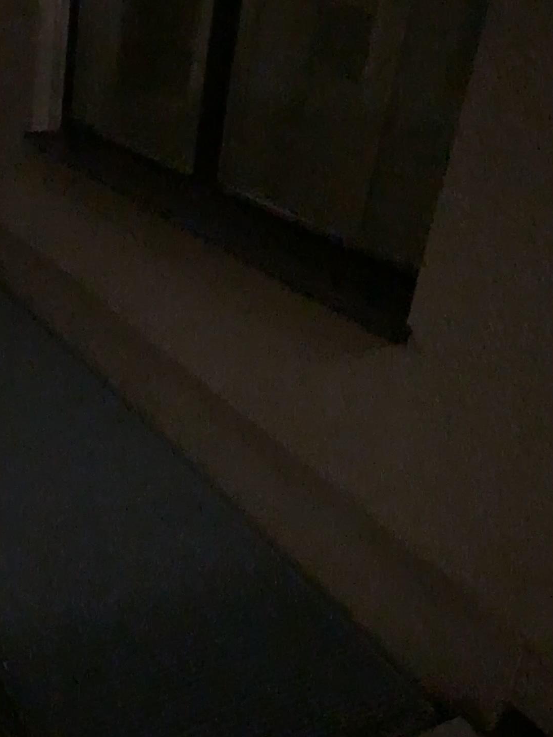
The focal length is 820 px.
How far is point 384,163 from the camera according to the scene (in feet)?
9.27

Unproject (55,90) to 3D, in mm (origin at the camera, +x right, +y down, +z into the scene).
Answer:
(-1030, -1291, 3829)

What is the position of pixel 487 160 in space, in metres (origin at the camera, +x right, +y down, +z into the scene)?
(0.45, -0.45, 1.78)

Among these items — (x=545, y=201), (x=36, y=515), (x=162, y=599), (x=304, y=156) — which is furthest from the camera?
(x=304, y=156)

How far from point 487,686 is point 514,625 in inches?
7.4

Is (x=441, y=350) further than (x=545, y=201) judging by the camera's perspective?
Yes

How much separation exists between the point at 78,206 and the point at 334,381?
5.83 feet

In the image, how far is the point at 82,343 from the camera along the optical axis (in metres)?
3.58

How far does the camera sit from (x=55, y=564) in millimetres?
2199

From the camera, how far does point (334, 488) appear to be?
2.28 m

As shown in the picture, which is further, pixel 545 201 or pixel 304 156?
pixel 304 156

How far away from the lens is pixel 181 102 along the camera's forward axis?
153 inches

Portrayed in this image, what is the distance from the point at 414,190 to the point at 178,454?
1223 millimetres

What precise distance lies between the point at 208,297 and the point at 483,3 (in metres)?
1.21

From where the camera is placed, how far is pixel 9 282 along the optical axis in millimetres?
4238

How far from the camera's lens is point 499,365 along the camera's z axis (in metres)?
1.80

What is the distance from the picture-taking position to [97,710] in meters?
1.75

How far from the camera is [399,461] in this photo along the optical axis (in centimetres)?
208

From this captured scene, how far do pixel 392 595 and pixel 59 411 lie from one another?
4.94 ft

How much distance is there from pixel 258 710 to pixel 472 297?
1.06 m

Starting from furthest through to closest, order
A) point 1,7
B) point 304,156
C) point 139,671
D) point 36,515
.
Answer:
point 1,7 > point 304,156 > point 36,515 > point 139,671

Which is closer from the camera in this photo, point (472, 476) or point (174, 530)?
point (472, 476)

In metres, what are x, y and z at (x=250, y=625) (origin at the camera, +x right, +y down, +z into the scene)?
(-0.07, 0.68, 2.12)
